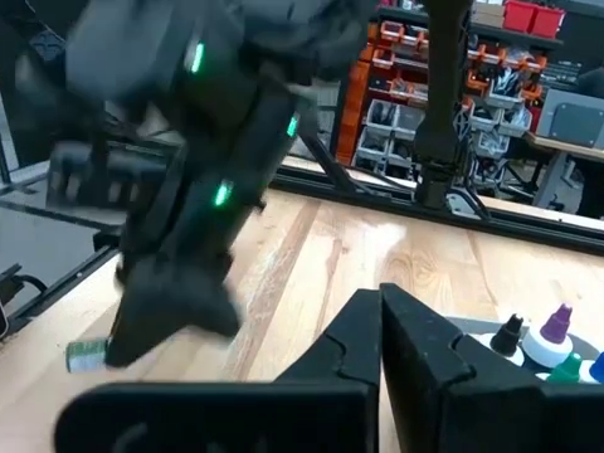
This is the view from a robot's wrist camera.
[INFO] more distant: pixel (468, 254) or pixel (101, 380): pixel (468, 254)
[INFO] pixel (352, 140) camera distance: 238.7 centimetres
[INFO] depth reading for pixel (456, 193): 61.8 centimetres
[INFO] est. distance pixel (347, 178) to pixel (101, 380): 44.6 centimetres
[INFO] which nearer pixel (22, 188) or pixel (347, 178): pixel (347, 178)
